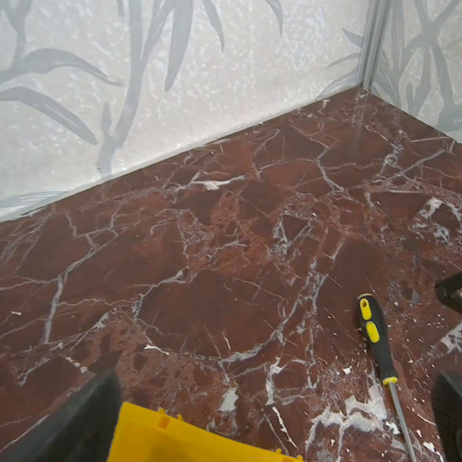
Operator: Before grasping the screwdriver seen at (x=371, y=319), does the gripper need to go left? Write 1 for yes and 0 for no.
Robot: 0
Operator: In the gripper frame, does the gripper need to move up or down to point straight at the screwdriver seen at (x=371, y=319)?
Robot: Down.
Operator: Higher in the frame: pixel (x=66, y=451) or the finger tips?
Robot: The finger tips.
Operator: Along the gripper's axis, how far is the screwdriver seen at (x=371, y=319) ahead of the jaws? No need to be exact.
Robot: 19 centimetres.
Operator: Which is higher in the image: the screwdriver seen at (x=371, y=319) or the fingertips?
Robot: The screwdriver seen at (x=371, y=319).
